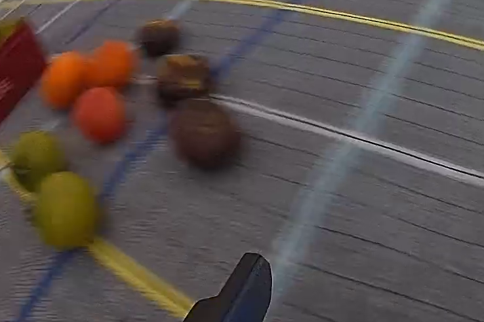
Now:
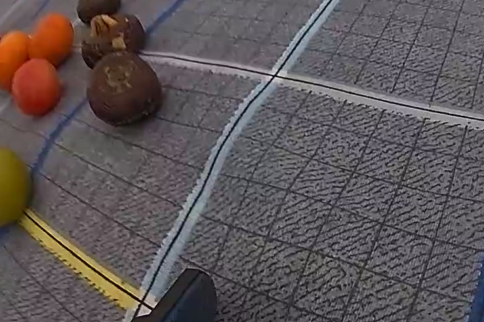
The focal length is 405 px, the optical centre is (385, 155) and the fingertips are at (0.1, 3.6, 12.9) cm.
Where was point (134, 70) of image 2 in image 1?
[220, 119]
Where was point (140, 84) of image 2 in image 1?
[225, 132]
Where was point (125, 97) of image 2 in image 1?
[213, 143]
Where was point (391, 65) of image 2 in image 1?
[453, 135]
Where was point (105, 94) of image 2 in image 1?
[194, 138]
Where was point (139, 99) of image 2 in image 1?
[223, 146]
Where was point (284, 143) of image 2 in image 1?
[368, 201]
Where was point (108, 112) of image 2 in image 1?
[194, 156]
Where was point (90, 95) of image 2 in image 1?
[172, 135]
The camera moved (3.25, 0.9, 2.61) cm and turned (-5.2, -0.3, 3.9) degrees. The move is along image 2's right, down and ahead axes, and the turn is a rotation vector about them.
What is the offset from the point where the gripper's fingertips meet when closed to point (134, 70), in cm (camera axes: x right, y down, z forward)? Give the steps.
Same point in image 1: (220, 119)
Lens distortion: too large to triangulate
Depth ≈ 15.2 cm
Right of the camera ≈ -11.2 cm
Down from the camera ≈ -3.8 cm
Offset = (right, down, depth) - fingertips = (-11.2, -3.8, 15.2) - (0.1, 3.6, 12.9) = (-11.3, -7.4, 2.3) cm
Between the fingers? no
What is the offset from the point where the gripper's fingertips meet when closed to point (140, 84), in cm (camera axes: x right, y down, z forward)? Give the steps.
Same point in image 1: (225, 132)
Lens distortion: too large to triangulate
Depth ≈ 15.2 cm
Right of the camera ≈ -10.7 cm
Down from the camera ≈ -3.1 cm
Offset = (right, down, depth) - fingertips = (-10.7, -3.1, 15.2) - (0.1, 3.6, 12.9) = (-10.8, -6.7, 2.3) cm
Between the fingers? no
